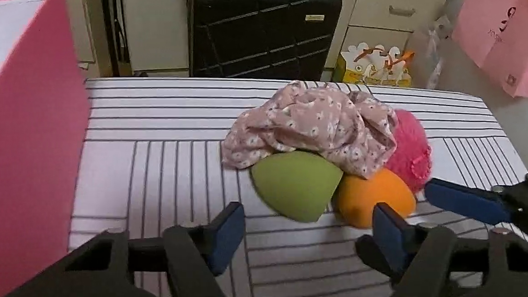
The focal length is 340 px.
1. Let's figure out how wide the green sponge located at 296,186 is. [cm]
4.8 centimetres
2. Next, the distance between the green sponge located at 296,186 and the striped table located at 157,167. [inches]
3.6 inches
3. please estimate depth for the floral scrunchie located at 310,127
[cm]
17.1 centimetres
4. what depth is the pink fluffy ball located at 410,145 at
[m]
0.216 metres
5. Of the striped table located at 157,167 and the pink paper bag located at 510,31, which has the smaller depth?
the striped table
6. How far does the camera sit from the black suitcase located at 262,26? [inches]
28.3 inches
